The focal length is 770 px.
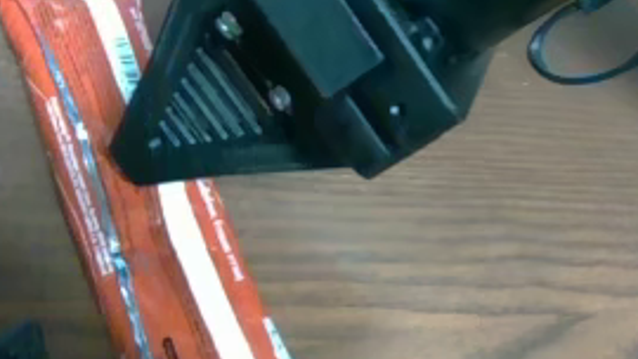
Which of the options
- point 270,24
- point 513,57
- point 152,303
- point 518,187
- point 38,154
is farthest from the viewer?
point 513,57

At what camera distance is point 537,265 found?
1.008ft

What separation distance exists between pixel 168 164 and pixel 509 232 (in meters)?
0.155

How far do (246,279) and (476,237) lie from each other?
10.3cm

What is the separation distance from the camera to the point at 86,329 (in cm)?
23.6

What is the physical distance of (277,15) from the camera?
0.160 metres

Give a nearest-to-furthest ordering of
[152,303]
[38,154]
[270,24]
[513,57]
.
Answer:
[270,24] < [152,303] < [38,154] < [513,57]

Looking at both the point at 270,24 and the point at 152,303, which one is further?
the point at 152,303

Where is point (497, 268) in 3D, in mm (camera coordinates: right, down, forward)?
(70, 35, 300)

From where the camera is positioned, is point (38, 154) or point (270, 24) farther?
point (38, 154)

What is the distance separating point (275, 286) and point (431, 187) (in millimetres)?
80

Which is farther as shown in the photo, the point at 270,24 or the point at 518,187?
the point at 518,187

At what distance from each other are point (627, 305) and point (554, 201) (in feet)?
0.172

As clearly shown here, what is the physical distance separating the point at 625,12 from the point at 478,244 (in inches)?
7.96

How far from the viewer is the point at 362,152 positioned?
0.547 ft

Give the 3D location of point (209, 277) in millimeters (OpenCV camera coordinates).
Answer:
(-32, 28, 237)

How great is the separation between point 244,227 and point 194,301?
0.042m

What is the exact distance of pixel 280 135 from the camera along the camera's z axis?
19.2 centimetres

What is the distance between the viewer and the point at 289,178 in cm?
28.4

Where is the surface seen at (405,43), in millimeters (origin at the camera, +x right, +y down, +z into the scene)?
(18, -28, 154)

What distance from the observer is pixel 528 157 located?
334mm

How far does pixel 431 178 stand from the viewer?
308 mm

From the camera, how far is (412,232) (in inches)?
11.54
